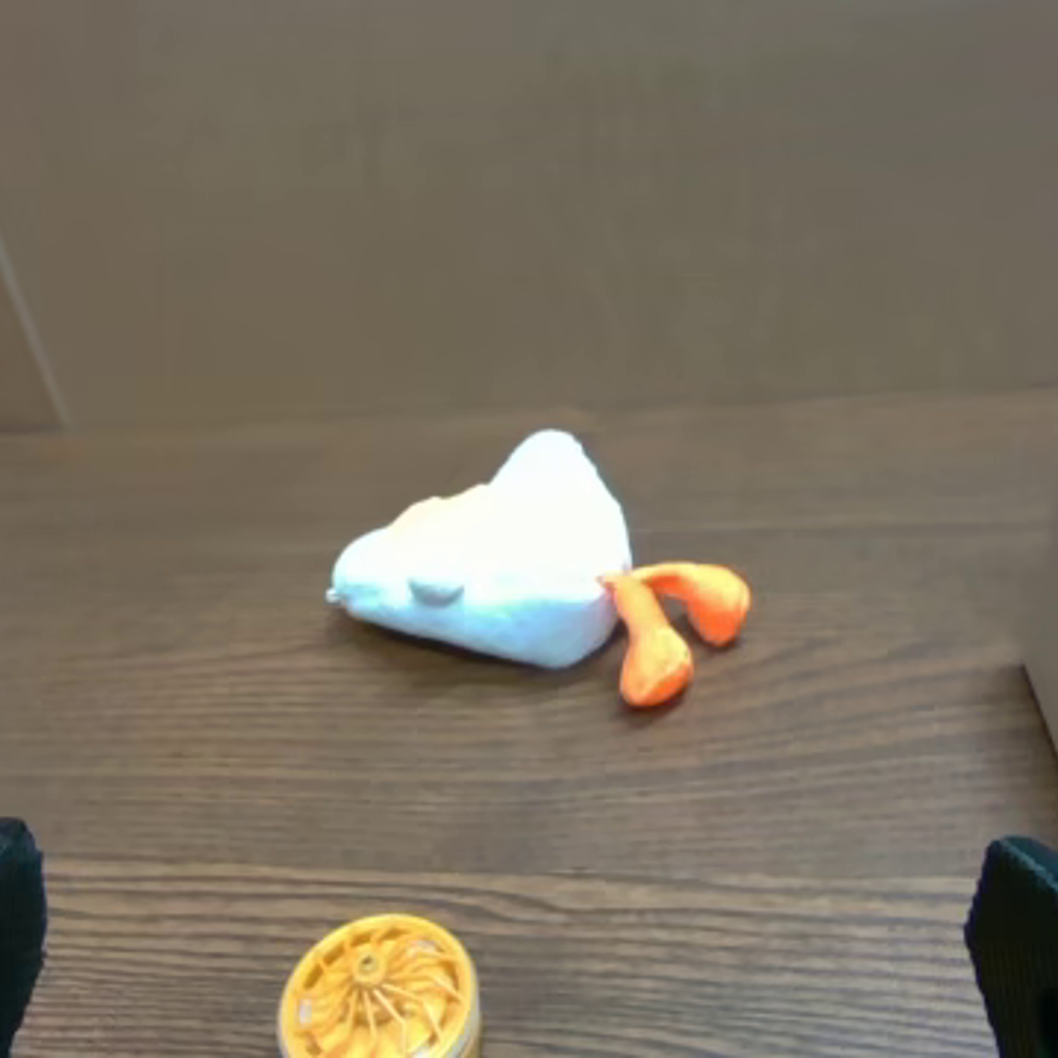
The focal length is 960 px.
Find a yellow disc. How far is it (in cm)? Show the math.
Location: (383, 983)
Edge pixels: (286, 985), (474, 985)
Size in the image = 474 - 286 = 188 px
Real size ≈ 4.9 cm
Depth = focal length · real size / size in the image = 960 · 4.9 / 188 = 25.0 cm
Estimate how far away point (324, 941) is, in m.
0.259
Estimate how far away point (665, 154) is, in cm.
53.4
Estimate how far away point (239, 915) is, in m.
0.298
